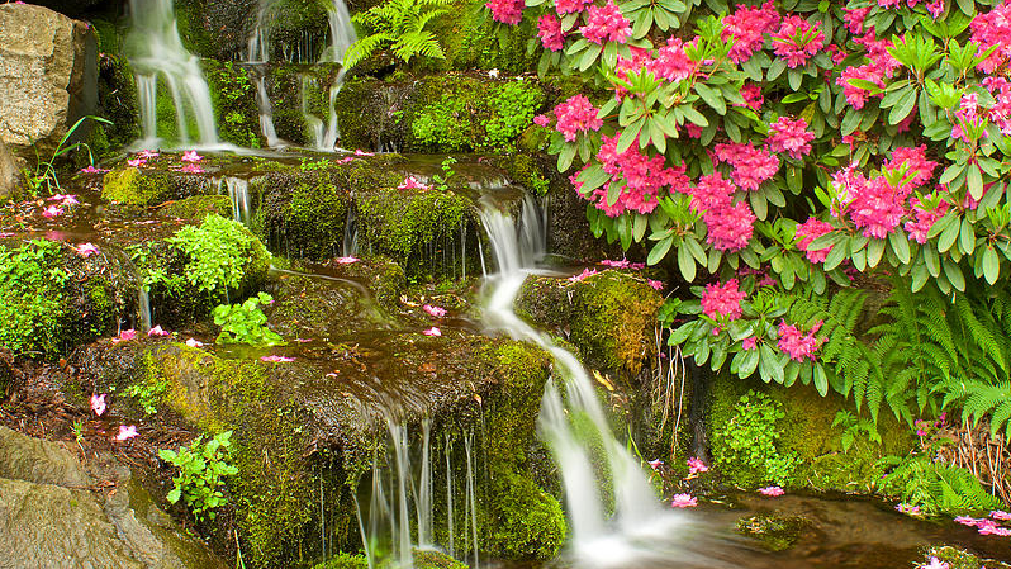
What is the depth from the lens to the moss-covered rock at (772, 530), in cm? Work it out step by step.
Edges: (736, 525), (808, 525)
Real size parallel to the image plane ≈ 35.8 cm
Apparent size = 808 − 736 = 72 px
Focal length ≈ 870 px
Depth = focal length × real size / apparent size = 870 × 35.8 / 72 = 432.6 cm
